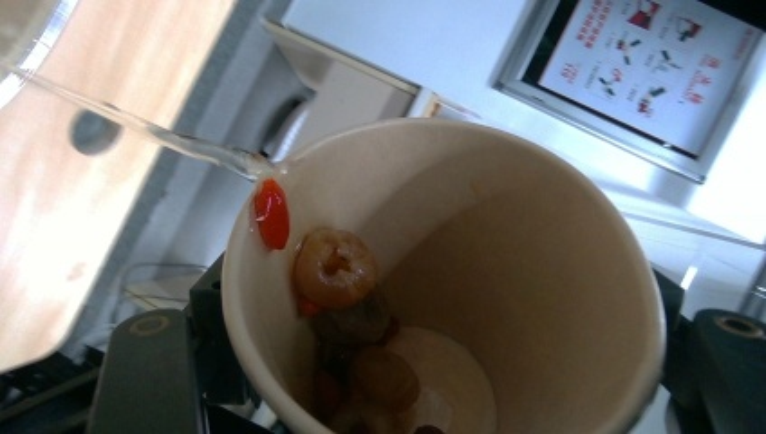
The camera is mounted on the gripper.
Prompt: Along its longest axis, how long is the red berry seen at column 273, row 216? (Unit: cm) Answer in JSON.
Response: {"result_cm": 1.4}

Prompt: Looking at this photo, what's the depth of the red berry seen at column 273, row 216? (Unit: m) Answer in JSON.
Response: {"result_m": 0.081}

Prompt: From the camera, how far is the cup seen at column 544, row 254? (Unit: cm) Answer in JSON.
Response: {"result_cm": 9.5}

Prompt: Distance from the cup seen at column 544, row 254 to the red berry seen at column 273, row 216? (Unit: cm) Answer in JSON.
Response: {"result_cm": 6.4}

